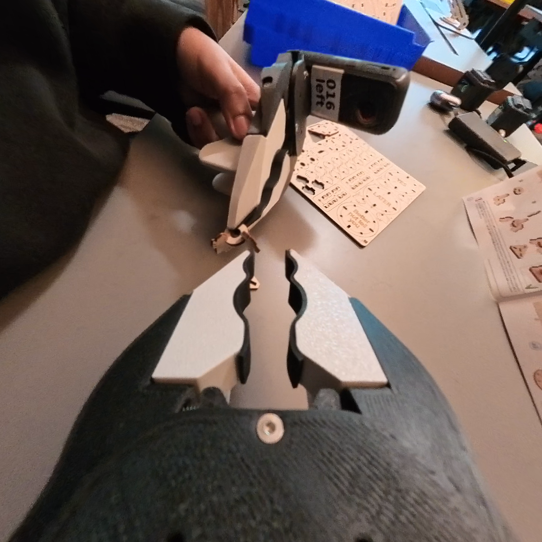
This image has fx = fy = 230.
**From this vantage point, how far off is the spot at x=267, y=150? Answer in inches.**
6 in, roughly.

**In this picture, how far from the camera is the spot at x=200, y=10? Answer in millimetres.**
Roughly 2201 mm from the viewpoint.

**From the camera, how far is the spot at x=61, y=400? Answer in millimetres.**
It's 136 mm away.

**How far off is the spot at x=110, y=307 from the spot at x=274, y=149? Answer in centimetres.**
Approximately 17 cm.

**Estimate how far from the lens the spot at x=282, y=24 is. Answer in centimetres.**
The spot at x=282, y=24 sits about 35 cm away.

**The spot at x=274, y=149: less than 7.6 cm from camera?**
No

